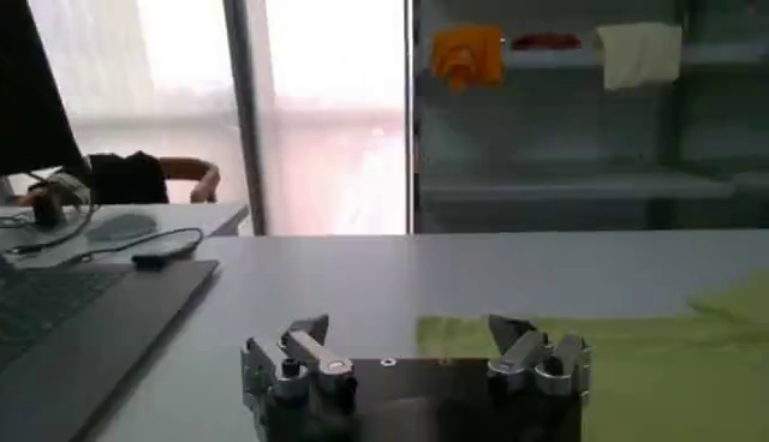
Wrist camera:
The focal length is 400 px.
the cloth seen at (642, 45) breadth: 197 mm
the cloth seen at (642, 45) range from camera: 1016 mm
